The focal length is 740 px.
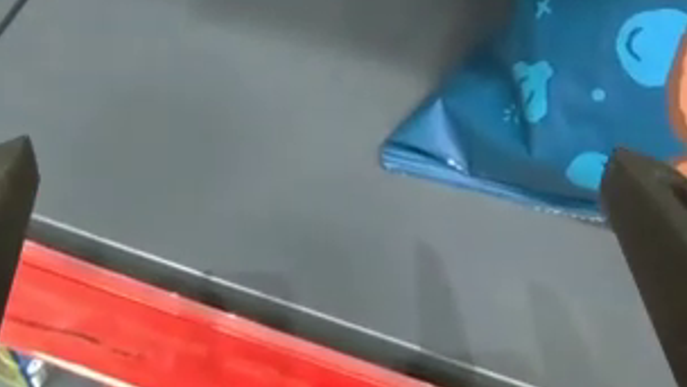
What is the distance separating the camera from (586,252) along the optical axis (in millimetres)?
250

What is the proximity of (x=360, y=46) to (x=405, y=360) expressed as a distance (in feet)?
0.416

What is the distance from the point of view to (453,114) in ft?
0.816

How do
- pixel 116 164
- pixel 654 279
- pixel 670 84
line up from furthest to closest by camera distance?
pixel 116 164 → pixel 670 84 → pixel 654 279

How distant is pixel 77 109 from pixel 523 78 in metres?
0.151

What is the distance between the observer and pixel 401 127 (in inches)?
10.27

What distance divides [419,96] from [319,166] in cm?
5.1

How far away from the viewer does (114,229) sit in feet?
0.760

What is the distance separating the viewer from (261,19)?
11.48 inches

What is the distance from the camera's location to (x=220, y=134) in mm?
258

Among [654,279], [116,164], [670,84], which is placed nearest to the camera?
[654,279]

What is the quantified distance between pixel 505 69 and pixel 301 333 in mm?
104

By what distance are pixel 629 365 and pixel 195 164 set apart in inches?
5.91

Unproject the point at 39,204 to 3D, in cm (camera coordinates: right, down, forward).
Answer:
(-9.9, 0.4, 23.3)

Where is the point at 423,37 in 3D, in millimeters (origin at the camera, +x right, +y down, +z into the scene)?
(31, -62, 296)

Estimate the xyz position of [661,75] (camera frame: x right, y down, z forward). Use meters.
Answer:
(0.082, -0.030, 0.199)

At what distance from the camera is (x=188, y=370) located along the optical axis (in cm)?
22.9

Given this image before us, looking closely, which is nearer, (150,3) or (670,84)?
(670,84)

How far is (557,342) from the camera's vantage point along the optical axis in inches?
9.10

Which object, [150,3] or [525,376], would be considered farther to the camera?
[150,3]

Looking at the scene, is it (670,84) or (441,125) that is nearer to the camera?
(670,84)

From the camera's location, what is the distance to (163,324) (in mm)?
224

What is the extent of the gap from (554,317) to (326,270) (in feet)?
0.235
